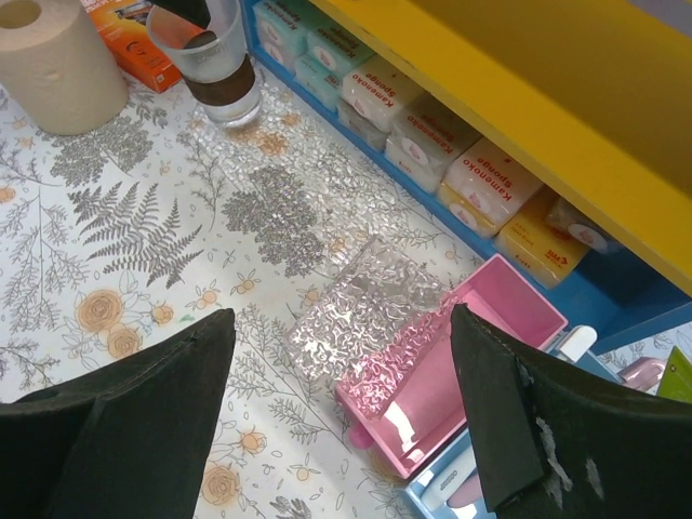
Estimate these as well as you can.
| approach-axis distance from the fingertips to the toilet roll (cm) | 31.1 |
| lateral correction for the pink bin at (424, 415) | right |
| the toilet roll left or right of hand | left |
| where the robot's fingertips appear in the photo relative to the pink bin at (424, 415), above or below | above |
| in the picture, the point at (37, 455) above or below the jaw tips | below |
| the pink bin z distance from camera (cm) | 35.0 |
